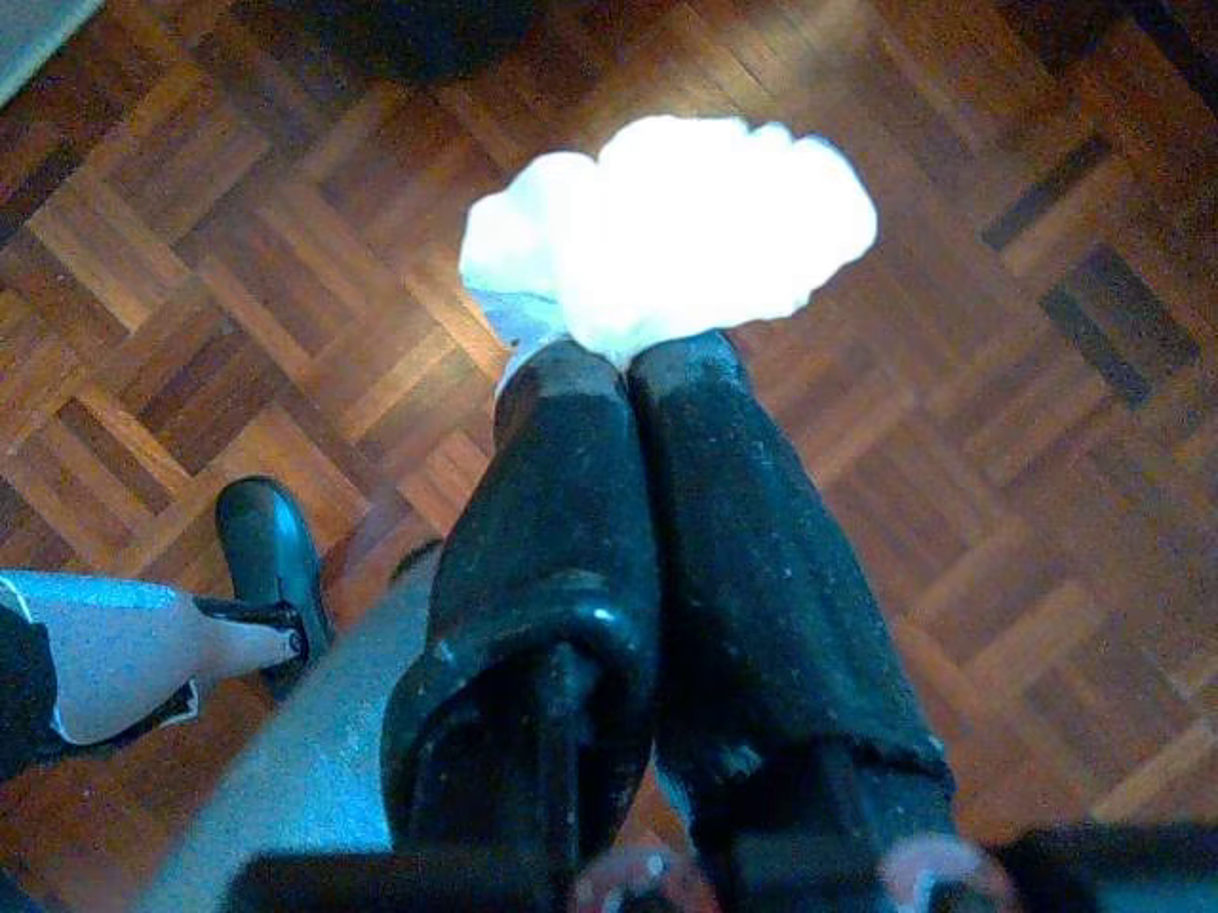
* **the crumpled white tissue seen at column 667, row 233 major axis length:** 5 cm
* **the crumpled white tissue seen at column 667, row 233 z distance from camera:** 8 cm
